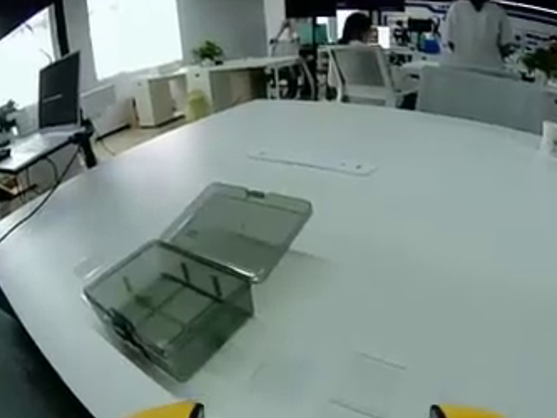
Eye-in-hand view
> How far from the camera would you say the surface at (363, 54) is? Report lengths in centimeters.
The camera is 206.0 cm from the surface at (363, 54).
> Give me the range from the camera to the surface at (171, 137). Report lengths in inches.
I'd say 42.3 in.
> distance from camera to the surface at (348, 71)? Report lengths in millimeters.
2250 mm.
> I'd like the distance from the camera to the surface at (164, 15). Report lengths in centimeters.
The surface at (164, 15) sits about 473.8 cm away.
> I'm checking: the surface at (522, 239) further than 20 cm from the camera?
yep
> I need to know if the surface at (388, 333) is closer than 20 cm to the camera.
nope
